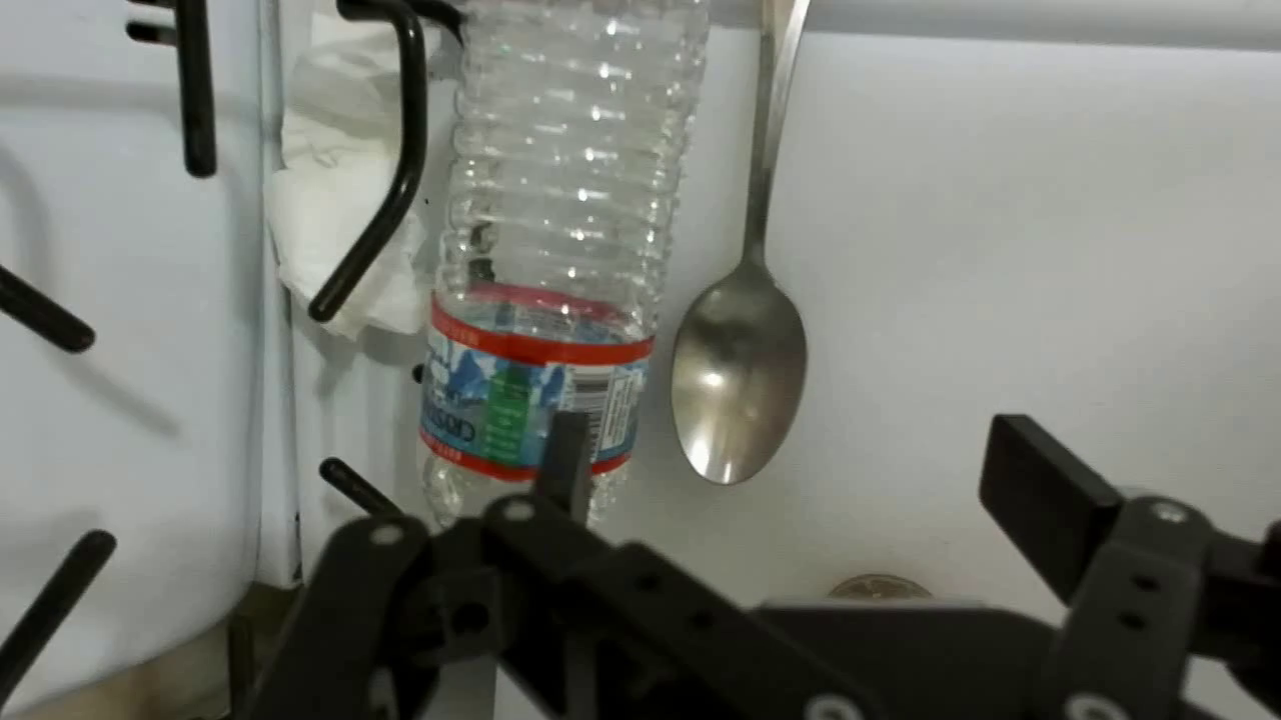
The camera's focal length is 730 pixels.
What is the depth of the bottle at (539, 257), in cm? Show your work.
True size: about 6.3 cm
Endpoints: (438, 246), (665, 271)
Apparent size = sqrt((665 - 438)^2 + (271 - 246)^2) = 228 px
Distance = focal length * true size / apparent size = 730 * 6.3 / 228 = 20.2 cm
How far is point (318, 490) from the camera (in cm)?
31.2
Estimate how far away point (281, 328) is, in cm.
29.2
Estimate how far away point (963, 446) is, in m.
0.225
